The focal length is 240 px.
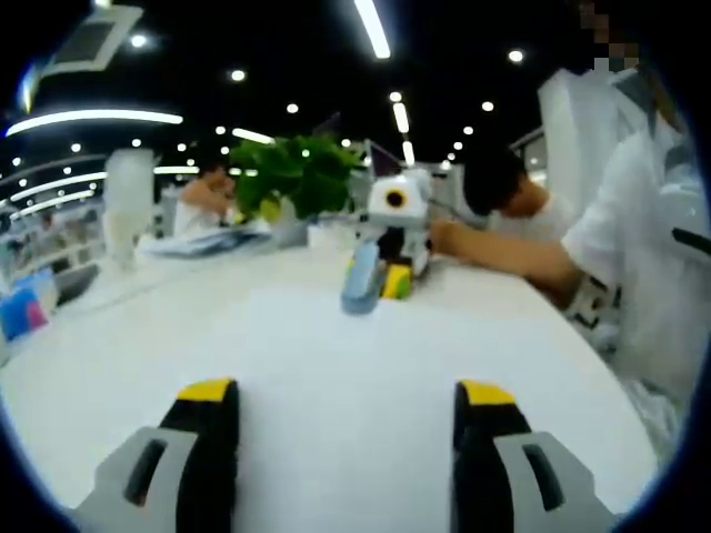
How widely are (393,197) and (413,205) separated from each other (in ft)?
0.092

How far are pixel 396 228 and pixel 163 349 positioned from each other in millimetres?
291

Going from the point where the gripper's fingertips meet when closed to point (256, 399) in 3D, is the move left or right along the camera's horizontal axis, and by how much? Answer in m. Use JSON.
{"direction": "left", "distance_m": 0.051}

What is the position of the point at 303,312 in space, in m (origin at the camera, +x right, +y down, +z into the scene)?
(-0.047, 0.035, 0.210)

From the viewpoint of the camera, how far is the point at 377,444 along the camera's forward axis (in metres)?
0.084

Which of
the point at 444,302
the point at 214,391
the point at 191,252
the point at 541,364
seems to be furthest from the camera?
the point at 191,252

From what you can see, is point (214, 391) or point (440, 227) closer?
point (214, 391)

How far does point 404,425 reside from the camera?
0.094 metres

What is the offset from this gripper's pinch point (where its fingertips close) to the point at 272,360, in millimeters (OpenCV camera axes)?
(-52, 6, 17)

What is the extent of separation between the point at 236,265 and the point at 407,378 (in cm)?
33.2

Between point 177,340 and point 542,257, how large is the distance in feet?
1.585

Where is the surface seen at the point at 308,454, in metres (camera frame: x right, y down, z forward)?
(-0.020, 0.077, 0.078)

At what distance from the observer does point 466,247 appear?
0.372 m

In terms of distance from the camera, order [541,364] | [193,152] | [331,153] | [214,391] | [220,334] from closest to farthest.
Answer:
1. [214,391]
2. [541,364]
3. [220,334]
4. [331,153]
5. [193,152]

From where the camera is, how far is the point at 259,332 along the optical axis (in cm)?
17.3

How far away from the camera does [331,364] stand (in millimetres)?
141

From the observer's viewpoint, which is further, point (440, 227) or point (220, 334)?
point (440, 227)

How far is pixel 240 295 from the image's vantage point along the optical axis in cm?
24.0

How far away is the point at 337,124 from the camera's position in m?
1.546

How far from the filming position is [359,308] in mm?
199

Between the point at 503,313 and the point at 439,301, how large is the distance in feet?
0.233

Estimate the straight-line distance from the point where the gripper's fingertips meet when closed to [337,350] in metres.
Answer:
0.033

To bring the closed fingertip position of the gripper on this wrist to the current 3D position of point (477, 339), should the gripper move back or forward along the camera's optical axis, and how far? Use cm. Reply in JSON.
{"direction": "forward", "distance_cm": 3.9}

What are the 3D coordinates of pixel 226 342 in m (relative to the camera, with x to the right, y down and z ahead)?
(-0.098, 0.051, 0.154)

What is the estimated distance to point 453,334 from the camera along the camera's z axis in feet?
0.565

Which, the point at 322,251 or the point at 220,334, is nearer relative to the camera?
the point at 220,334

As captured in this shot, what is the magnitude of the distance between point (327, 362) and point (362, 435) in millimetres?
60
